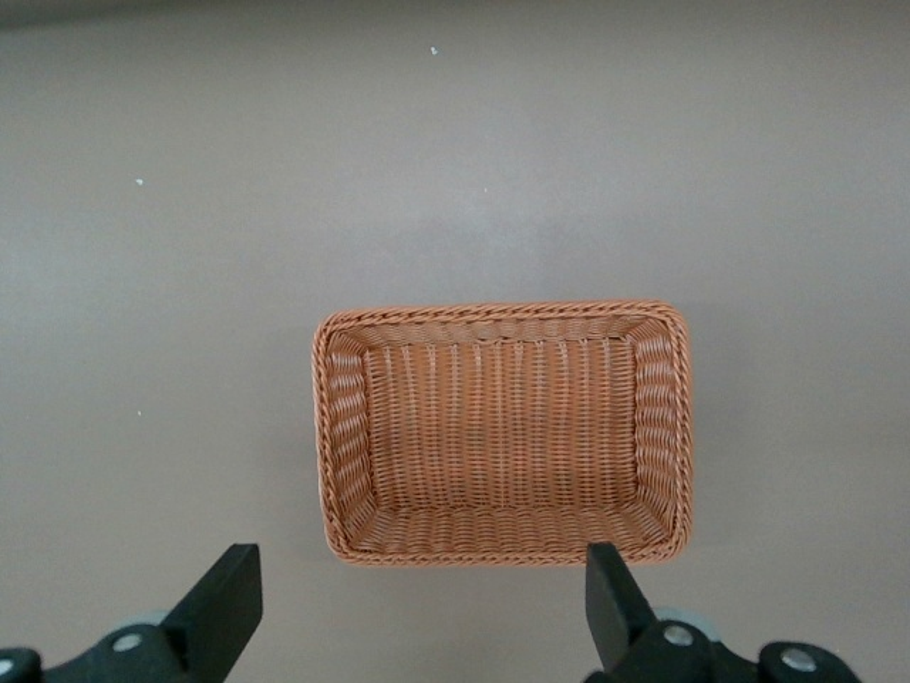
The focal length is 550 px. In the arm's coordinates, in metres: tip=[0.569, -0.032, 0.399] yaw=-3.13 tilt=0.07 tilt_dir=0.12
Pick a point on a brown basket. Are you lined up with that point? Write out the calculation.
Brown basket: pixel (496, 310)
Spot straight below the gripper: (476, 370)
Offset right in the picture ≈ 0.022 m
Offset up in the picture ≈ 0.062 m
Picture right, in the arm's axes = (cos(yaw), sin(yaw)) = (cos(-3.13), sin(-3.13)) = (-1.000, -0.012)
Picture up, in the arm's axes = (-sin(yaw), cos(yaw)) = (0.012, -1.000)
Move = offset right × picture right + offset up × picture up = 0.022 × (-1.000, -0.012) + 0.062 × (0.012, -1.000) = (-0.021, -0.062) m
Target = tip + move = (0.569, -0.032) + (-0.021, -0.062) = (0.548, -0.094) m
Length of the move = √((-0.021)² + (-0.062)²) = 0.065 m
Lined up (within 0.02 m)? 0.065 ≥ 0.02, so no
